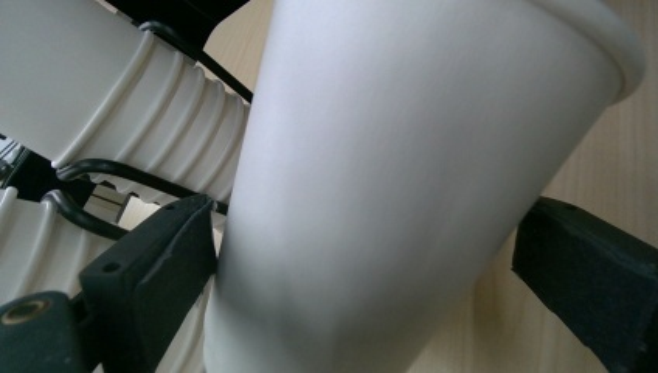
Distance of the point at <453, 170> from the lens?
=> approximately 6.1 centimetres
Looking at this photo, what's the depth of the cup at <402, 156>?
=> approximately 6.1 centimetres
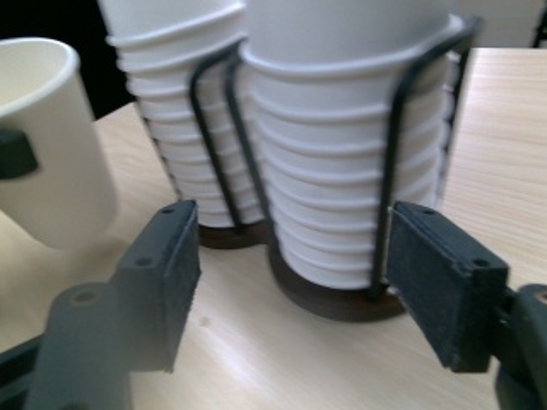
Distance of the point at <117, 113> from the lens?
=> approximately 53.2 centimetres
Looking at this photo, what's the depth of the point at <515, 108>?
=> approximately 32.7 centimetres
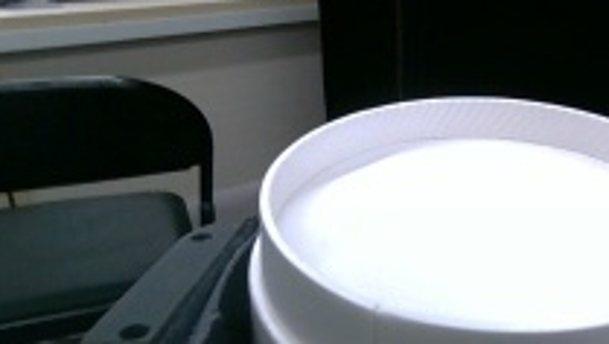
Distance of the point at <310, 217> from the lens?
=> approximately 8.9 centimetres
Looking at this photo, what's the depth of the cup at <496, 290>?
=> approximately 7.1 centimetres
